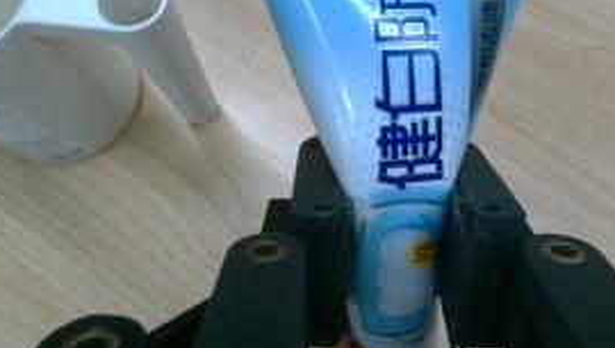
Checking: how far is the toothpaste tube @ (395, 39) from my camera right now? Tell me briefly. Looks like 7.2 cm.
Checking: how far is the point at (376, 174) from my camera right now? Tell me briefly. Looks like 7.8 cm.
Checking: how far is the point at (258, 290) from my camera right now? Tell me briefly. Looks like 6.4 cm.
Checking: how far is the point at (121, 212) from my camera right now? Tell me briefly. Looks like 23.3 cm.
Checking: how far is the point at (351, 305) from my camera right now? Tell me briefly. Looks like 9.0 cm.
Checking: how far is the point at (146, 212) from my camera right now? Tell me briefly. Looks like 23.3 cm.
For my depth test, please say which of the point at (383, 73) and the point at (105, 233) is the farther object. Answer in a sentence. That would be the point at (105, 233).
